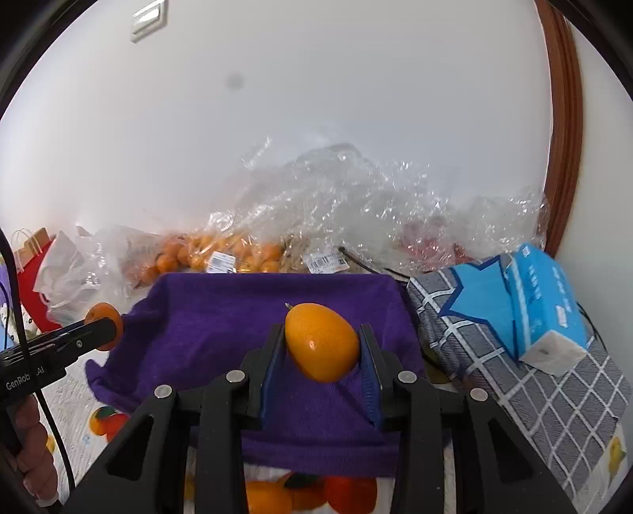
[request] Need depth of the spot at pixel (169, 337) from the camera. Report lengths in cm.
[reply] 26.0 centimetres.
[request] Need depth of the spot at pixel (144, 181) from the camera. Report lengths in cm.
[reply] 38.4 centimetres.
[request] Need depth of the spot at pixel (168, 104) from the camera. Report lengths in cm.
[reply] 30.2 centimetres.
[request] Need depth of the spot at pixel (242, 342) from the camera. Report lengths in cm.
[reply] 25.9 centimetres.
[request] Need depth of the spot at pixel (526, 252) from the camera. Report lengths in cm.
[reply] 23.1 centimetres.
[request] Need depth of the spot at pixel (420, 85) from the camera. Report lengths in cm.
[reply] 28.1 centimetres.
